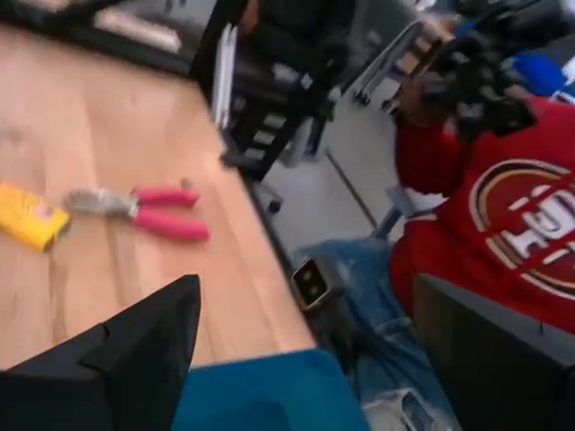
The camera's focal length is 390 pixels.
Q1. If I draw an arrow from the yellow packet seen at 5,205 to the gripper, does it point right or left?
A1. right

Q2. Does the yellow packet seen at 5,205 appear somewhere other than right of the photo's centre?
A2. yes

